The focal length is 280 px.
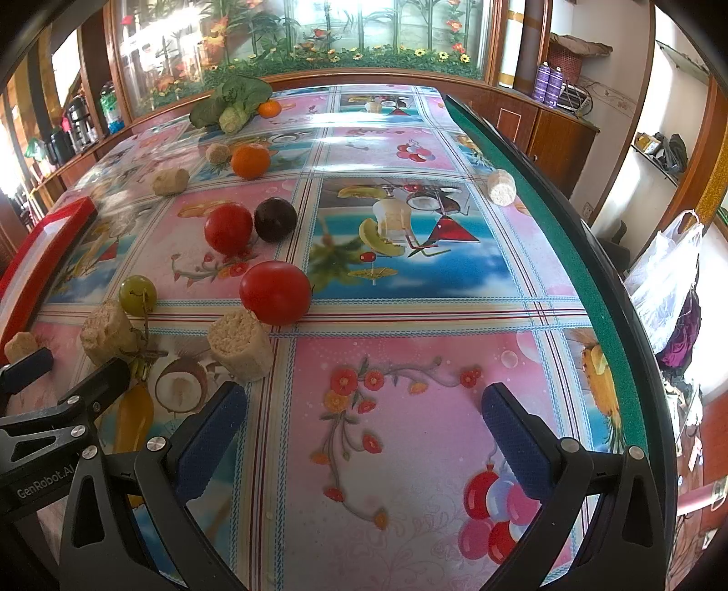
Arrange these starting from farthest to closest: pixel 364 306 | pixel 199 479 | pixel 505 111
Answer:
pixel 505 111 > pixel 364 306 > pixel 199 479

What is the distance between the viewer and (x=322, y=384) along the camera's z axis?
114mm

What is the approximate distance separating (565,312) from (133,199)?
0.410m

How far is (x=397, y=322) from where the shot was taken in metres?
0.133

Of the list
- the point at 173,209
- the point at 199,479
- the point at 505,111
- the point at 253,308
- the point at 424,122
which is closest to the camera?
the point at 199,479

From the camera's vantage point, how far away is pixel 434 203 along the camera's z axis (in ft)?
0.631

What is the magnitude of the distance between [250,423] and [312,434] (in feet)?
0.089

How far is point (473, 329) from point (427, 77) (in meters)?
1.200

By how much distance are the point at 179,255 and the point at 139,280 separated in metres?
0.042

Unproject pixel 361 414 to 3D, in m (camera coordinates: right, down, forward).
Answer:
(0.000, 0.044, 0.106)

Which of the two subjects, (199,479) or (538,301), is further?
(538,301)

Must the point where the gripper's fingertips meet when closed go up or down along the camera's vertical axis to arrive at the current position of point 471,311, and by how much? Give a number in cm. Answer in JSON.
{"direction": "up", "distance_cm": 3.3}

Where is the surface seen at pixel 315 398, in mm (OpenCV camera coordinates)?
(-19, 39, 110)

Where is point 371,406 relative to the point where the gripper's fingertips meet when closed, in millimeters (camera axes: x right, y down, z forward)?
(3, 5, -21)

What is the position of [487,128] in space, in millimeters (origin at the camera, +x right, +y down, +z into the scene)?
(175, -243, 306)

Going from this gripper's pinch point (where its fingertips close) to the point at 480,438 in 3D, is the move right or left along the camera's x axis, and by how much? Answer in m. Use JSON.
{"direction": "right", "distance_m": 0.047}

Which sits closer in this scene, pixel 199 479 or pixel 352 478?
pixel 199 479

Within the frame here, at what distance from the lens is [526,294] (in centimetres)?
14.2

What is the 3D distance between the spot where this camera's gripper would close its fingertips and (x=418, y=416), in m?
0.034

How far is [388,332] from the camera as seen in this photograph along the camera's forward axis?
129mm

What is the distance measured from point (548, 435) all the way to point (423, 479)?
4.9 cm

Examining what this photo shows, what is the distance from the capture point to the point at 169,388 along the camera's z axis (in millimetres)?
109

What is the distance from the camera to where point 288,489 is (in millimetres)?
86

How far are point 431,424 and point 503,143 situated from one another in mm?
331

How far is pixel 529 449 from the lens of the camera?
65 mm

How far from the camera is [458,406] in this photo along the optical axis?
0.351ft

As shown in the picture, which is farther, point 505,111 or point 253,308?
point 505,111
